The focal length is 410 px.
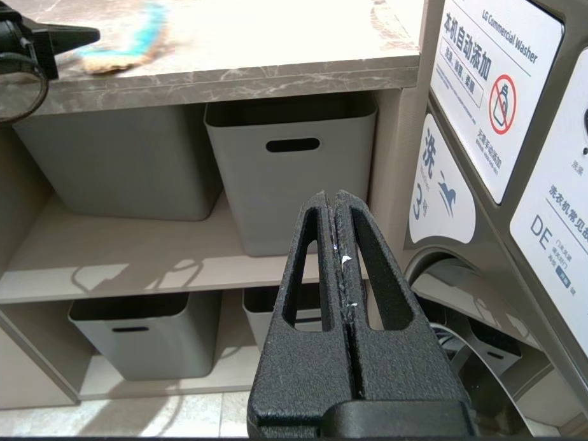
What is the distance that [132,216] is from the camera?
0.88 m

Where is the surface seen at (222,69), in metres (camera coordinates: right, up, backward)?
(-0.075, 0.158, -0.427)

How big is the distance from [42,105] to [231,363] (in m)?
0.79

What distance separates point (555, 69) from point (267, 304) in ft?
2.46

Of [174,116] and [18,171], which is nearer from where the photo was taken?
[174,116]

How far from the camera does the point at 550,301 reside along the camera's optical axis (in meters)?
0.20

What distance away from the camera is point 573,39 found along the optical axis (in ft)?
0.56

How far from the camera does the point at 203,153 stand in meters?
0.78

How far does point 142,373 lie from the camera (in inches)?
39.93

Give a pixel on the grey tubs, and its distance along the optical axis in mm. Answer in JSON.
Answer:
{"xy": [291, 173], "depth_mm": 640}

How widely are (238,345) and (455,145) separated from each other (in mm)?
920

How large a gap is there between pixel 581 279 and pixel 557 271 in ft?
0.06

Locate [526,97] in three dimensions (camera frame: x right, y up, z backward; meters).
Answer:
(0.118, 0.063, -0.206)

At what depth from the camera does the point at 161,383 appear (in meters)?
1.04

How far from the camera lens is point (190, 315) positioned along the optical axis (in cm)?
86.5

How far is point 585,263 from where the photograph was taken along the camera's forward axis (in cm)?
17.3

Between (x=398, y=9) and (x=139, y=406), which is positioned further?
(x=139, y=406)

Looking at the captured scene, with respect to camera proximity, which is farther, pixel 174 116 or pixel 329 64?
pixel 174 116
